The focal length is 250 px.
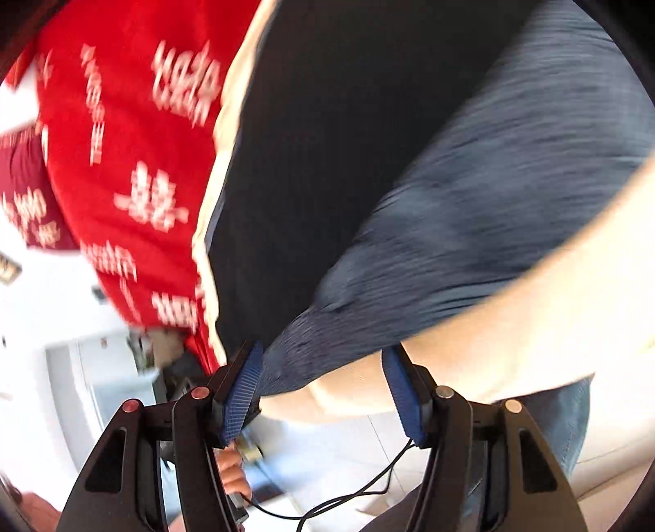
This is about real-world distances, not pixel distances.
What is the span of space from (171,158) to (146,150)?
6.5 centimetres

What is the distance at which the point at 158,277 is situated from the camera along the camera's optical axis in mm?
809

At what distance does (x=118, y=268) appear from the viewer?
73.8 centimetres

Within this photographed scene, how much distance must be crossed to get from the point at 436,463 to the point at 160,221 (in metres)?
0.721

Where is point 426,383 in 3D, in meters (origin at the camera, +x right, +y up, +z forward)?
(0.039, -0.039, 0.083)

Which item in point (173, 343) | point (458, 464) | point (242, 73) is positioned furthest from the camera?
point (173, 343)

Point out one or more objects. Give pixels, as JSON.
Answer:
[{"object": "pants", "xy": [328, 164]}, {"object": "cable", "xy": [348, 495]}]

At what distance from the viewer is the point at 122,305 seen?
1.043 meters

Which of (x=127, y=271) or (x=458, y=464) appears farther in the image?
(x=127, y=271)

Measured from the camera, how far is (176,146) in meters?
0.397

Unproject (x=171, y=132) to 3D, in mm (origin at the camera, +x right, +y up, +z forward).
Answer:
(-295, 286, 367)

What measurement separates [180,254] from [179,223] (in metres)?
0.143

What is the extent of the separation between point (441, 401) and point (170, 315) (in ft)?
4.564

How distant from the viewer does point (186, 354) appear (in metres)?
1.270

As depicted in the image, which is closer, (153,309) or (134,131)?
(134,131)

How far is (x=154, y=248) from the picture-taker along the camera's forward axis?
644 mm

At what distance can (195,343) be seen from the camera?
1.250 meters

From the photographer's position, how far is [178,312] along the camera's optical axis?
44.09 inches
